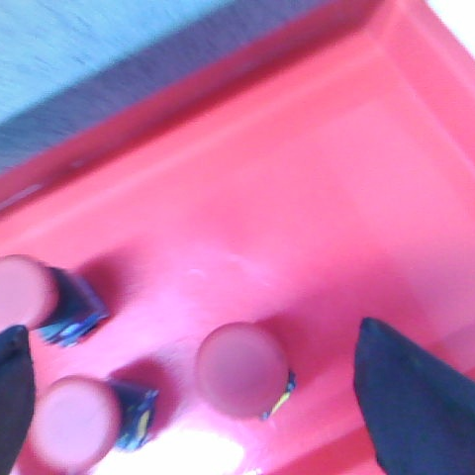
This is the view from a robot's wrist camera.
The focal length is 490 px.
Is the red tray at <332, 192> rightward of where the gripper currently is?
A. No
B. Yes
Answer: B
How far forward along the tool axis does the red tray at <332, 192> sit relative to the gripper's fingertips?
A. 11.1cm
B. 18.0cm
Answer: B
